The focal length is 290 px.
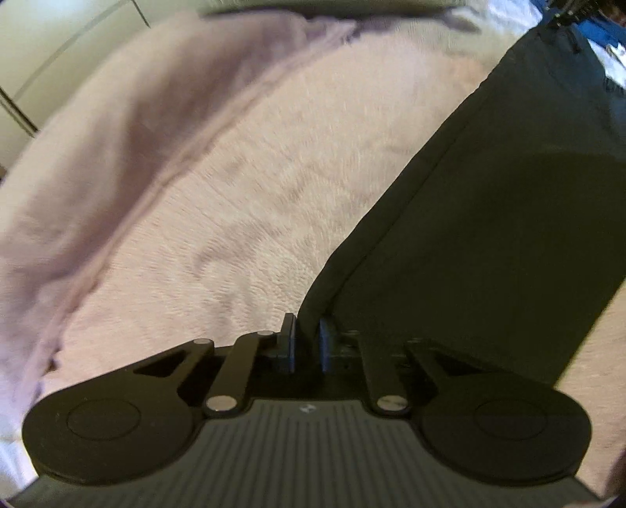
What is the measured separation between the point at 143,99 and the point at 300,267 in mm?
251

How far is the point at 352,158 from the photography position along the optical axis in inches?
9.81

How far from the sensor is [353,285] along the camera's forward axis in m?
0.18

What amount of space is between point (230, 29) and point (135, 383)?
398 mm

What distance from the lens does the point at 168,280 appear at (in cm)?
22.8

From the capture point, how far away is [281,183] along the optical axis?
0.25 m

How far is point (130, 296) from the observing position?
0.23 m

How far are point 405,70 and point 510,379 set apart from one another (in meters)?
0.36

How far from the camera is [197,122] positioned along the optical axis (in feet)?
0.95

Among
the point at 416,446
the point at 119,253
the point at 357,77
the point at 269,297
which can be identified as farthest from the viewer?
the point at 357,77

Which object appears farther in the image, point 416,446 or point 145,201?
point 145,201

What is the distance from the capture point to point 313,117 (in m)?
0.28

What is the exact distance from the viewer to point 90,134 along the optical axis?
0.24 m

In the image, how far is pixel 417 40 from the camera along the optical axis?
33.6cm

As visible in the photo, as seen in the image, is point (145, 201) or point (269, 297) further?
point (145, 201)

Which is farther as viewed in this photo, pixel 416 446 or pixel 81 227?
pixel 81 227

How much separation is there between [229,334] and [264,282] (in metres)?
0.05

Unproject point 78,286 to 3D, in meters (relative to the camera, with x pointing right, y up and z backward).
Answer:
(-0.232, -0.036, -0.229)

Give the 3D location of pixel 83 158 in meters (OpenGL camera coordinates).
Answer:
(-0.234, 0.097, -0.230)

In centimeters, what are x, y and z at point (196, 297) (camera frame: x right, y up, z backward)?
(-8.7, -3.7, -21.7)

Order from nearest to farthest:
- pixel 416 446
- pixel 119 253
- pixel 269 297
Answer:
pixel 416 446 < pixel 269 297 < pixel 119 253

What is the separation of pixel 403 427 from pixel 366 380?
1.7 cm

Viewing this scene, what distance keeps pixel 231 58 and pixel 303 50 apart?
106 millimetres
